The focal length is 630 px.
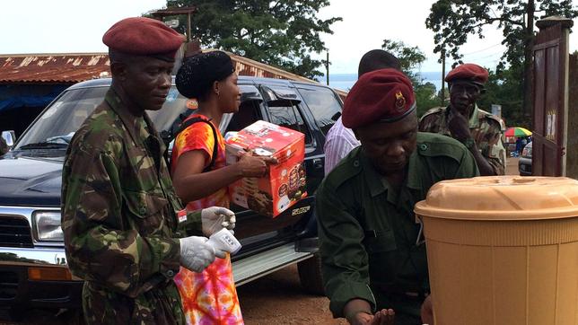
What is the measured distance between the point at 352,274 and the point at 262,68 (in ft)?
66.3

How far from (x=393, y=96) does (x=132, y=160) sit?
88 centimetres

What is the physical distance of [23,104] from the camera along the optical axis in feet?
52.3

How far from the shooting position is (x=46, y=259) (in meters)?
3.73

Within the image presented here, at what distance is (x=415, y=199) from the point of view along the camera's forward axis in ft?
7.29

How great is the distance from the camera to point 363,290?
2.06m

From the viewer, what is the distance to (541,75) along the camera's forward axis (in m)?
7.90

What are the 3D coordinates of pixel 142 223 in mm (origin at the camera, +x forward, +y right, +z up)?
(2127, -492, -206)

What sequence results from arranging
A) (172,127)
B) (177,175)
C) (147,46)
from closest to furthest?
(147,46) → (177,175) → (172,127)

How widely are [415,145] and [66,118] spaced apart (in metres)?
3.59

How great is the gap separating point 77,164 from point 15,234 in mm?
2251

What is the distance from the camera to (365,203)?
2236 millimetres

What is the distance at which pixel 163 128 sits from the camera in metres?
4.72

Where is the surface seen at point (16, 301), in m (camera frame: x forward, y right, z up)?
(3.80, -1.64, -0.83)

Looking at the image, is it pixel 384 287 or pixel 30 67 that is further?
pixel 30 67

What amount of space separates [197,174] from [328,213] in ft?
2.93

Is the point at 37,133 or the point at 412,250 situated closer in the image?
the point at 412,250

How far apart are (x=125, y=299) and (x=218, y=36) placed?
37635 millimetres

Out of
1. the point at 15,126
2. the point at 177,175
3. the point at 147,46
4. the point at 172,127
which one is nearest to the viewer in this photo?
the point at 147,46

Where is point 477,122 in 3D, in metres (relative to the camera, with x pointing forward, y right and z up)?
(4.73, 1.40, 0.30)

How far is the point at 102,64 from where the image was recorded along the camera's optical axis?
18109mm

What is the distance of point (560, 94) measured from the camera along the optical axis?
6.91m

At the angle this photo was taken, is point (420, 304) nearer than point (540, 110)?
Yes
